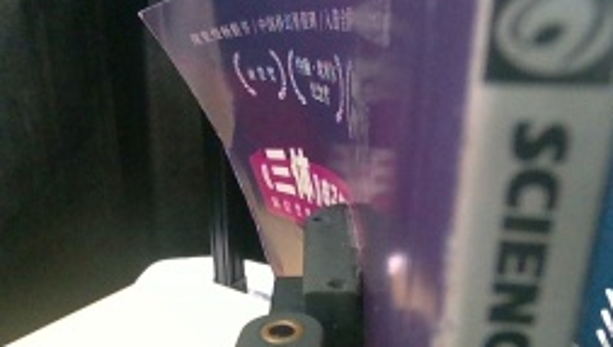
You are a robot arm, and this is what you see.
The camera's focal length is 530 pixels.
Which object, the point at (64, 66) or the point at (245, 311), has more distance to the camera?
point at (64, 66)

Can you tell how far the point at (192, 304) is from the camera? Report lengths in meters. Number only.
0.66

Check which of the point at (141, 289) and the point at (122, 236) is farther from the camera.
point at (122, 236)

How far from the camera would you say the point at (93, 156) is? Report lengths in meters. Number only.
1.44

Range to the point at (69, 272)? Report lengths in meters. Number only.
1.42

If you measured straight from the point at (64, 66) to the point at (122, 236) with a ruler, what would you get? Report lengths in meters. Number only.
0.50

